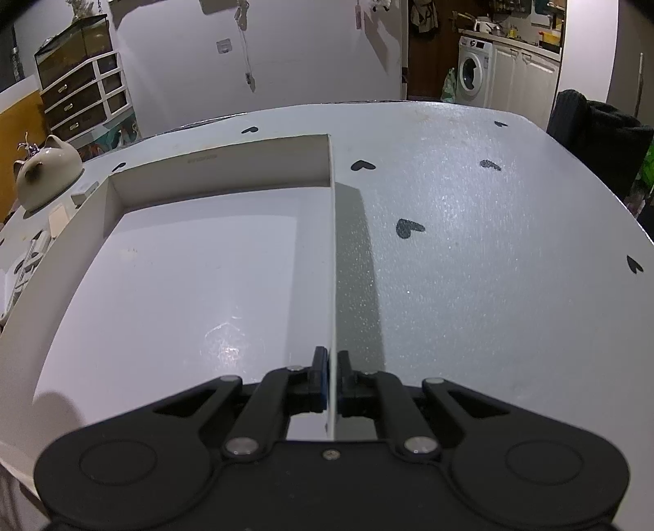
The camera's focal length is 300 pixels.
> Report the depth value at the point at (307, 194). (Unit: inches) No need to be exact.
about 11 inches
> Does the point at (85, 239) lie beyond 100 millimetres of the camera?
yes
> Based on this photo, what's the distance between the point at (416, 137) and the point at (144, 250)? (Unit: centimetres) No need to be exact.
about 35 centimetres
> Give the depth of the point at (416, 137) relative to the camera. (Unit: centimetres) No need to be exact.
about 36 centimetres
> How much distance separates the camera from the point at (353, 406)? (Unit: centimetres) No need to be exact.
about 9 centimetres
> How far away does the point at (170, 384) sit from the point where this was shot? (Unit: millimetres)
about 160 millimetres
